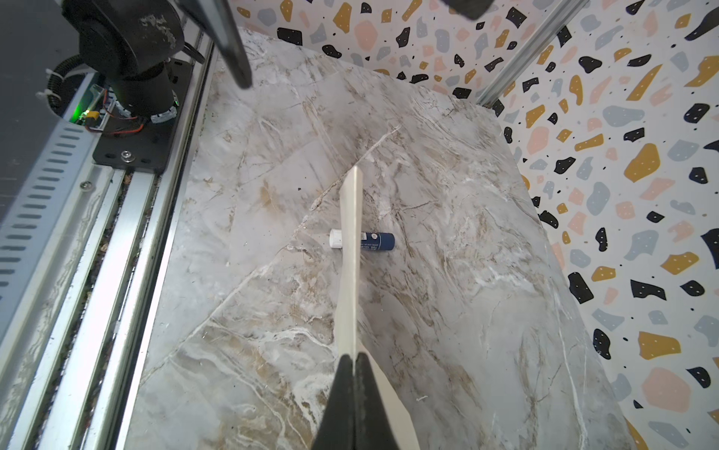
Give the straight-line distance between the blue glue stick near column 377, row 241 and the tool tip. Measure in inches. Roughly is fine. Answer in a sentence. That's about 11 in.
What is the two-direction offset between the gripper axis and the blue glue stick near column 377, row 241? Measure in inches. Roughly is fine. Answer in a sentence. Shift 2 in right and 4 in down.
